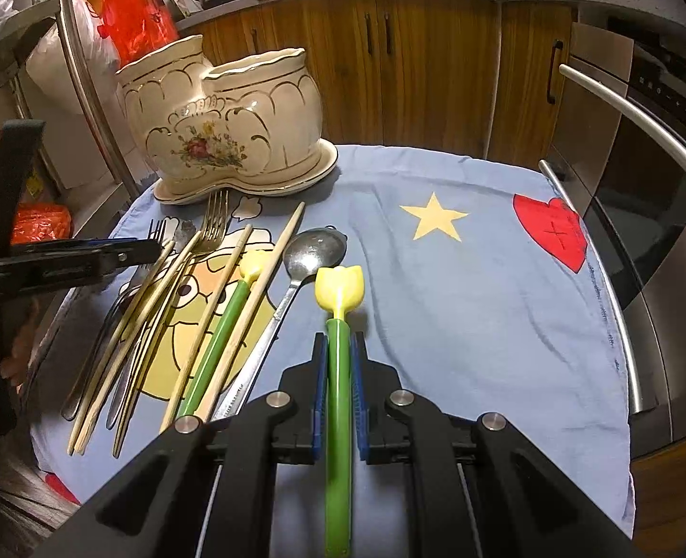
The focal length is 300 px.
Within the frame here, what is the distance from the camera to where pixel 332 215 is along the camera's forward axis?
0.729 ft

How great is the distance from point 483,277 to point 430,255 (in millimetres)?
38

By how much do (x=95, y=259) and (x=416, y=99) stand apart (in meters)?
1.054

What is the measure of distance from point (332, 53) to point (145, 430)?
108.1 cm

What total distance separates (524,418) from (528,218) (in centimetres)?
15.7

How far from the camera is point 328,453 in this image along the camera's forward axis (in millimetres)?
98

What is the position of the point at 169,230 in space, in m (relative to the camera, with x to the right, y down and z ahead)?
(-0.158, -0.044, 0.232)

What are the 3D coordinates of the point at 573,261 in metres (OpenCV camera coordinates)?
(0.172, -0.012, 0.169)

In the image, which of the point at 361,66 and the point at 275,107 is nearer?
the point at 275,107

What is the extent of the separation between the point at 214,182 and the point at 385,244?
0.519 ft

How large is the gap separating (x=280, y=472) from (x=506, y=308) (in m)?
0.150

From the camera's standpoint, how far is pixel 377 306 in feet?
0.546

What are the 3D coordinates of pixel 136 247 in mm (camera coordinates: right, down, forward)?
(-147, -22, 172)

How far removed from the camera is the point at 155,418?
5.06 inches

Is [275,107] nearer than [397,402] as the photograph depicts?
No

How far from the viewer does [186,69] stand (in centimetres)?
15.7

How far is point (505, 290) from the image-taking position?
162 mm

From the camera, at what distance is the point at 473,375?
13.3cm

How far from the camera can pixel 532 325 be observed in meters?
0.145

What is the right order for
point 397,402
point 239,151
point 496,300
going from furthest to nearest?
point 239,151 → point 496,300 → point 397,402

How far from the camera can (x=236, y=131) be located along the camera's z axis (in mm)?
177

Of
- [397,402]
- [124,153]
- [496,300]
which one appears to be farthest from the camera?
[124,153]

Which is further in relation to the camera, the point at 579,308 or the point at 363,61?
the point at 363,61
